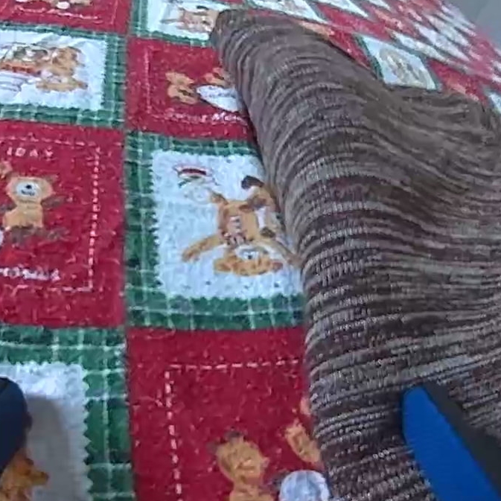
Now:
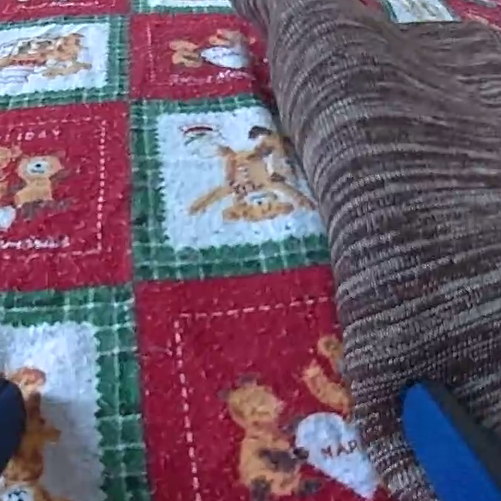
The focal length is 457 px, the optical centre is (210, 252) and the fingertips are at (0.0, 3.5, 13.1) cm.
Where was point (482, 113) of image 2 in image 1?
[443, 187]
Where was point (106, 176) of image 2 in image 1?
[99, 208]
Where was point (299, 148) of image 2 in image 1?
[282, 204]
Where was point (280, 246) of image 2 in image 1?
[268, 304]
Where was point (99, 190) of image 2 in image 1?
[91, 223]
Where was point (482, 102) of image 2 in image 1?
[449, 173]
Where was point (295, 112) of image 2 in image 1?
[277, 171]
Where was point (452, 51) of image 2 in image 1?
[432, 118]
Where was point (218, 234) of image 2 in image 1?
[209, 285]
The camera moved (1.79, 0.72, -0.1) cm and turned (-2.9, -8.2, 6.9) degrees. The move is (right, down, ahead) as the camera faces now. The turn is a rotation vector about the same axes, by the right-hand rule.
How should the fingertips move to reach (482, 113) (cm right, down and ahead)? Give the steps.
Same point in image 1: (443, 187)
Lens distortion: too large to triangulate
Depth by eye ≈ 14.7 cm
Right of the camera ≈ 10.5 cm
Down from the camera ≈ -5.3 cm
From the fingertips = (right, down, depth) − fingertips = (10.5, -5.3, 14.7) − (0.0, 3.5, 13.1) = (10.5, -8.8, 1.6) cm
If I closed now, would that point be between the fingertips? no
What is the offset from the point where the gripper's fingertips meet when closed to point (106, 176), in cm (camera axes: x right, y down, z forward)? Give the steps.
Same point in image 1: (99, 208)
Lens distortion: small
With the camera's turn undone = (99, 208) rotated by (2.9, 8.2, -6.9) degrees = (160, 195)
Shift in x = 160 − 106 = 54 px
Pixels from centre = 160 − 210 = -50 px
Depth = (focal length × move right − pixels from centre × move ahead) ÷ shift = (457 × 1.79 − (-50) × (-0.1)) ÷ 54 = (818.03 − 5) ÷ 54 = 813.03 ÷ 54 = 15.1 cm
Right of the camera = (x − centre x) × depth ÷ focal length = (106 − 210) × 15.1 ÷ 457 = -3.4 cm
Down from the camera = (y − centre y) × depth ÷ focal length = (176 − 252) × 15.1 ÷ 457 = -2.5 cm
From the fingertips = (right, down, depth) − fingertips = (-3.4, -2.5, 15.1) − (0.0, 3.5, 13.1) = (-3.4, -6.0, 2.0) cm
If I closed now, would that point be between the fingertips? no
